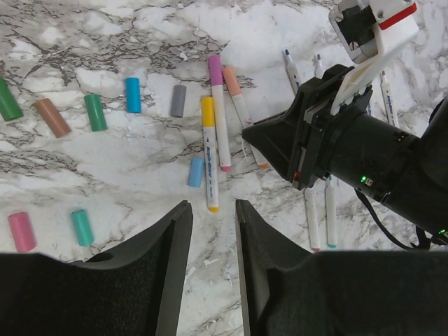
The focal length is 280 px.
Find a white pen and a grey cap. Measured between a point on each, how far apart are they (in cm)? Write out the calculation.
White pen: at (217, 80), depth ≈ 28.4 cm
Grey cap: at (179, 92), depth ≈ 26.7 cm
Gap in the image plane ≈ 4.0 cm
Depth gap = 28.4 − 26.7 = 1.7 cm
Straight-line distance = √(gap in the image plane² + depth gap²) = √(4.0² + 1.7²) = 4.3 cm
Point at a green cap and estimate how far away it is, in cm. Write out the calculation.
Location: (92, 101)
Edge pixels: (90, 94), (99, 130)
Span in the image = √((99 − 90)² + (130 − 94)²) = 37 px
Actual span ≈ 3.0 cm
Distance from the camera = focal length × actual span ÷ span in the image = 280 × 3.0 ÷ 37 = 22.7 cm
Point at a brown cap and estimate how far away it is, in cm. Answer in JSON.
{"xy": [44, 106], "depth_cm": 21.1}
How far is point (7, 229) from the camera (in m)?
0.215
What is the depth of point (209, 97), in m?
0.283
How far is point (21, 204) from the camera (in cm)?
21.7
